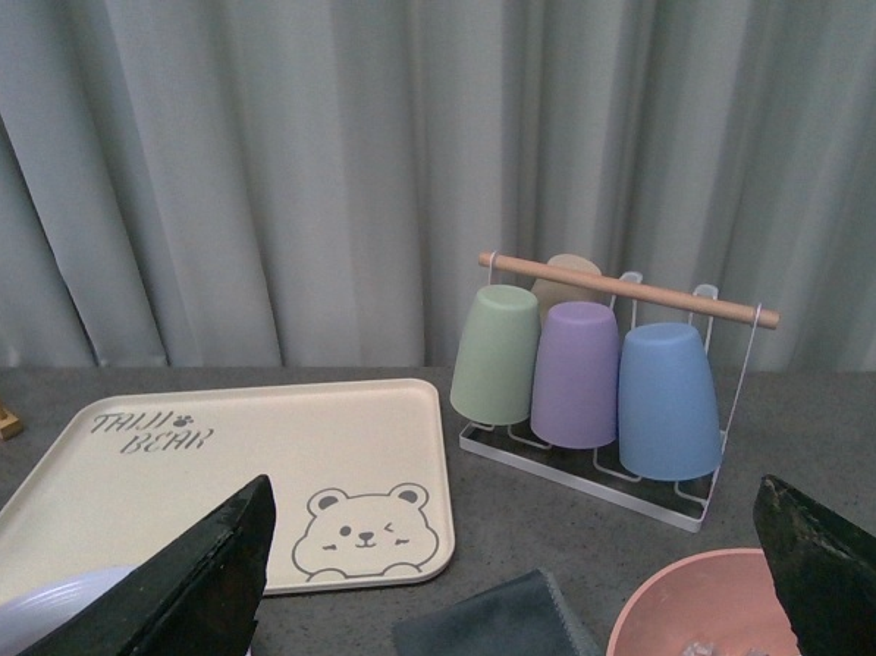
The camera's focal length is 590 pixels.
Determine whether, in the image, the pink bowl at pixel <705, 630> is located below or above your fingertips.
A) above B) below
B
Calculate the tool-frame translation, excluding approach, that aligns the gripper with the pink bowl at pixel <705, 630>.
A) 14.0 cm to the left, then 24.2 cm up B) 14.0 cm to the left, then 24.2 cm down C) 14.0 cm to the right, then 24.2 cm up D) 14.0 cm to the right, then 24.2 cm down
D
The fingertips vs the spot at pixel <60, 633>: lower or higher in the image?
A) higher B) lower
A
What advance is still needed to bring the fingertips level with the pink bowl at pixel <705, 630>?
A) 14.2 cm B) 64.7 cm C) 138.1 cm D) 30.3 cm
A
